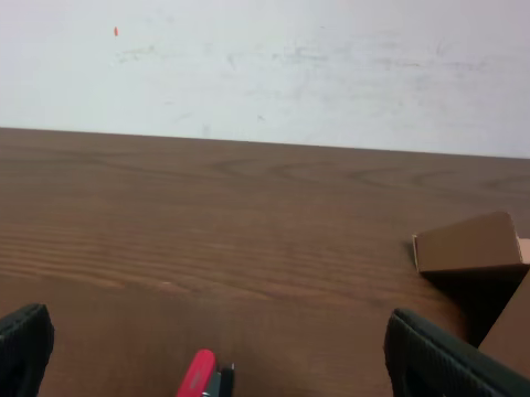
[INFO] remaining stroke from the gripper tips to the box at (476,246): 16.3 cm
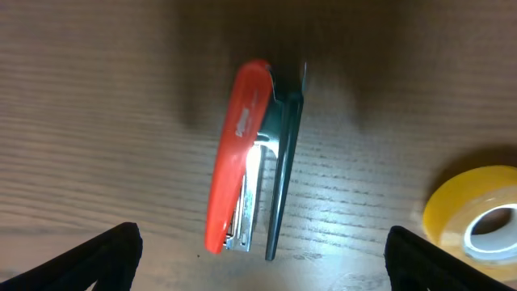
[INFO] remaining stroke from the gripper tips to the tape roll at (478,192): 2.7 cm
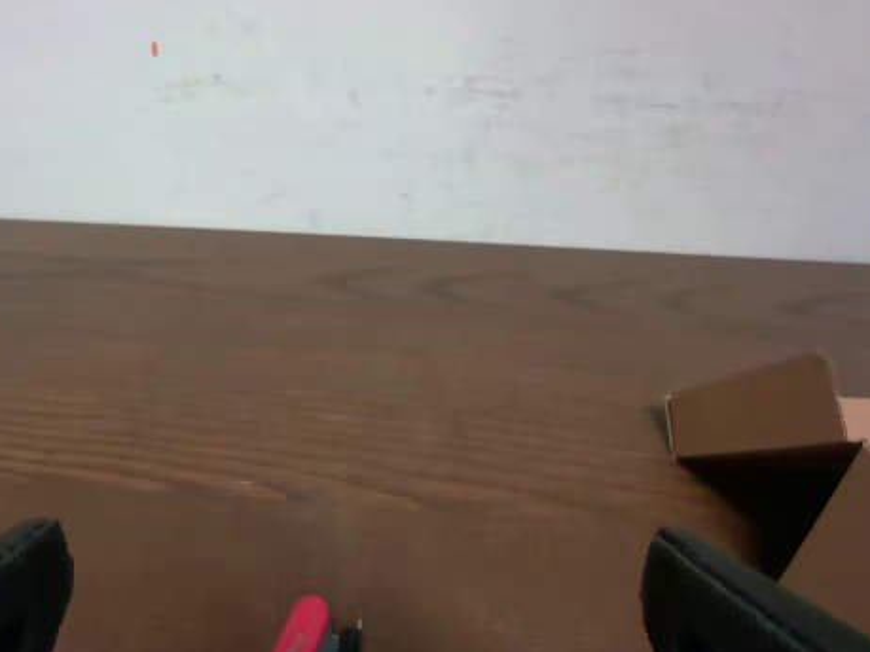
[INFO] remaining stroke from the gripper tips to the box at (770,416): 16.7 cm
